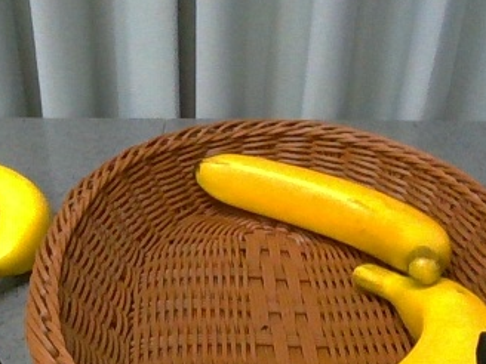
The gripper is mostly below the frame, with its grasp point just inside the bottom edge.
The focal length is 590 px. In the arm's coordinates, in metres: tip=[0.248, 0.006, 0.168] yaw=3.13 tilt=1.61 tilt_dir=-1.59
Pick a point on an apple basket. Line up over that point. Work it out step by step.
Apple basket: at (196, 326)
Where the gripper would land: below the image
Error right in the image ≈ 0.002 m
Error up in the image ≈ 0.186 m
Image right, in the arm's axes = (cos(yaw), sin(yaw)) = (cos(3.13), sin(3.13)) = (-1.000, 0.012)
Image up, in the arm's axes = (-sin(yaw), cos(yaw)) = (-0.012, -1.000)
Move = error right × image right + error up × image up = 0.002 × (-1.000, 0.012) + 0.186 × (-0.012, -1.000) = (-0.004, -0.186) m
Target = tip + move = (0.248, 0.006) + (-0.004, -0.186) = (0.244, -0.180) m
Length of the move = √((-0.004)² + (-0.186)²) = 0.186 m
Lined up before moving (within 0.02 m)? 0.186 ≥ 0.02, so no
